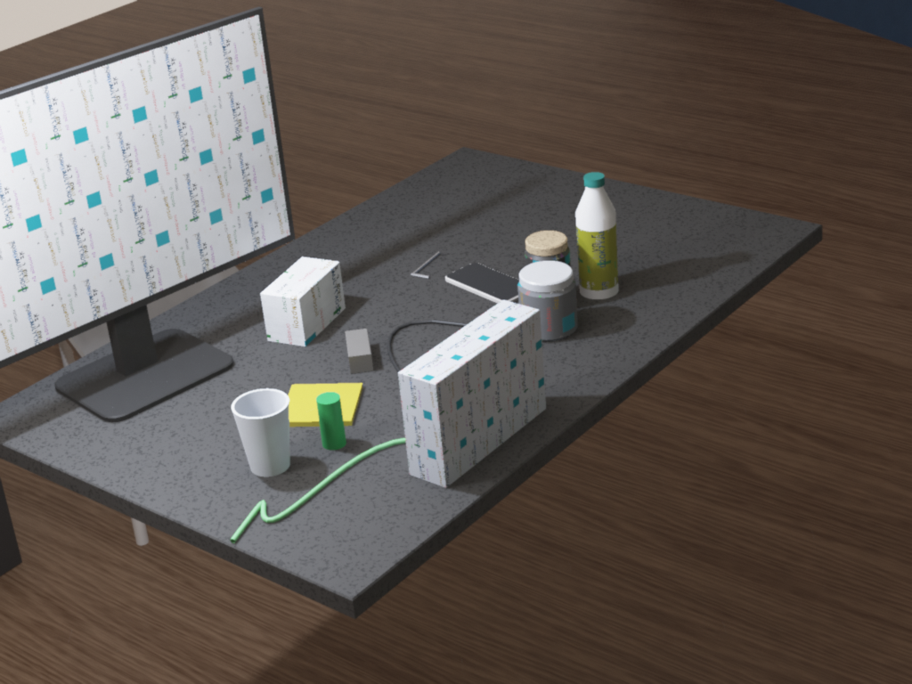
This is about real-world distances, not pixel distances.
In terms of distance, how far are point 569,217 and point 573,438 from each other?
25.87 inches

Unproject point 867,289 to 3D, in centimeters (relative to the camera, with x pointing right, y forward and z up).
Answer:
(112.2, 439.5, 14.5)

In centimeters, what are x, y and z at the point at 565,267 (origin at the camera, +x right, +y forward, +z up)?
(15.7, 231.8, 10.7)

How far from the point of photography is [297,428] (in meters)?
2.169

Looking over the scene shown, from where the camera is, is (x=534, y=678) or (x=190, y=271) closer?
(x=190, y=271)

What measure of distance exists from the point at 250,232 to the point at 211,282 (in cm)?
134.8

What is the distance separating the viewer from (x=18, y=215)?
210.3 centimetres

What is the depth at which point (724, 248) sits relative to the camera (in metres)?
2.547

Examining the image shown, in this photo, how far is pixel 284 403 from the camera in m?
2.066

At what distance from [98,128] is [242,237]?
307 mm

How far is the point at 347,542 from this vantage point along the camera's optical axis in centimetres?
192.8

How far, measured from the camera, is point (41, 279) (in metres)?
2.157

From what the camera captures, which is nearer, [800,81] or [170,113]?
[170,113]

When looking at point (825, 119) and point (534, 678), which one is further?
point (825, 119)

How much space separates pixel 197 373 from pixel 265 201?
10.97 inches

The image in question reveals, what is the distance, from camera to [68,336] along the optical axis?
221.5cm

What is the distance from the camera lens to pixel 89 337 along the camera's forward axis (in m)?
3.508
